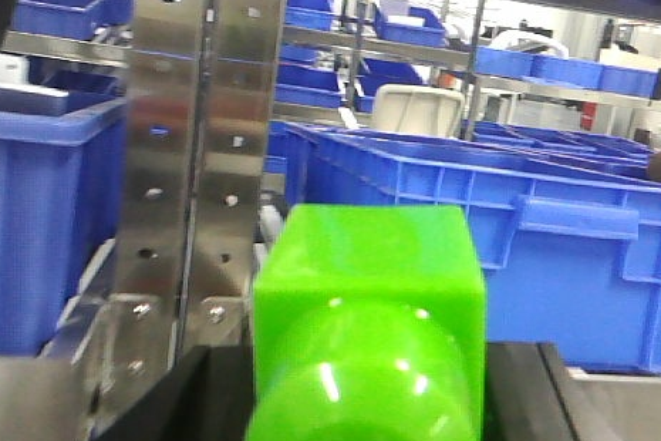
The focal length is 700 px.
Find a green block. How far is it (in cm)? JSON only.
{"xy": [366, 293], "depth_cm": 8.8}
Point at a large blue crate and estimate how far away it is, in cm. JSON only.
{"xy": [547, 251], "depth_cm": 58.0}
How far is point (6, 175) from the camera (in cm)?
43.7
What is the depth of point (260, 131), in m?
0.549
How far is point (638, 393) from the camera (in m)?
0.617
